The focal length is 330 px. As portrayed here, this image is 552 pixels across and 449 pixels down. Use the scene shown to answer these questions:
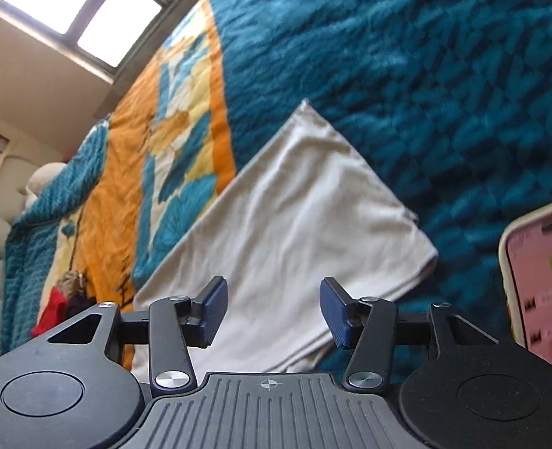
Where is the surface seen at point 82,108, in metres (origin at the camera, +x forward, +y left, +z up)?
(2.025, 1.445, 0.851)

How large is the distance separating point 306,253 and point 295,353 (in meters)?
0.090

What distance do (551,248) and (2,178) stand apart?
235.6 centimetres

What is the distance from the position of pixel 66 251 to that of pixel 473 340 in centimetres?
142.4

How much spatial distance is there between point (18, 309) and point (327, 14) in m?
1.538

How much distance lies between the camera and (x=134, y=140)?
0.986 m

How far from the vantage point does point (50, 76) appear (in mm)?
1747

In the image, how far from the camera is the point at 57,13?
1514 millimetres

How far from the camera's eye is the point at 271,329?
0.285m

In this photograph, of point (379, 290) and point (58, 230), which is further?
point (58, 230)

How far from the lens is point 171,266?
0.467 meters

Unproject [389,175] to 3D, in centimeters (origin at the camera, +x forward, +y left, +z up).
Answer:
(26.2, -9.6, 4.1)

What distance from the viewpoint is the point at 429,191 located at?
0.228m

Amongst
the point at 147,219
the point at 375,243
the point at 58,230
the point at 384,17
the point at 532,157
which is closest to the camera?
the point at 532,157

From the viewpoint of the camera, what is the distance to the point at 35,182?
1490 mm

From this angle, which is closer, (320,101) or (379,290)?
(379,290)

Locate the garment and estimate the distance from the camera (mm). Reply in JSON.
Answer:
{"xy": [288, 224], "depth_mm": 326}

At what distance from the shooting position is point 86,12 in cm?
157.7
